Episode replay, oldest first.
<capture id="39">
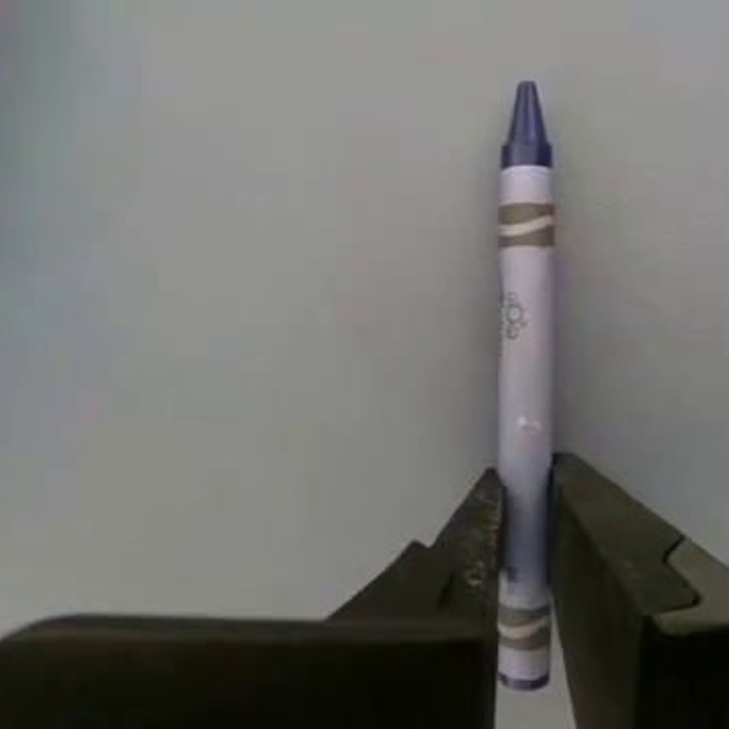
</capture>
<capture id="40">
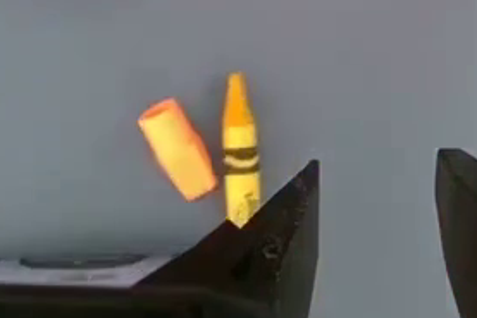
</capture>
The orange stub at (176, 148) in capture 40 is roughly 1.2 centimeters across.
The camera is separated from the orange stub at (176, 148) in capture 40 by 13.5 centimeters.
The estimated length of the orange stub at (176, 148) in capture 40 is 2.6 centimeters.
